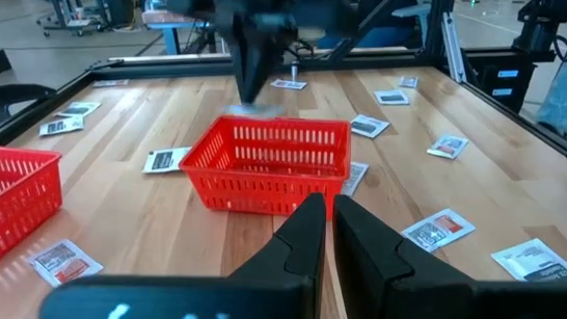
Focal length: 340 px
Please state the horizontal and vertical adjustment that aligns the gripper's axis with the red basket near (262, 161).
Left by 2.4 inches, down by 3.7 inches.

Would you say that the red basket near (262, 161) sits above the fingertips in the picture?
Yes.

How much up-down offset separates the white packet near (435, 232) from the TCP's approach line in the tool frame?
Down by 4.6 inches.

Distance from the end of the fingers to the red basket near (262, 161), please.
Around 12.2 inches.

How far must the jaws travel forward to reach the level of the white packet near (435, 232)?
Around 6.6 inches.

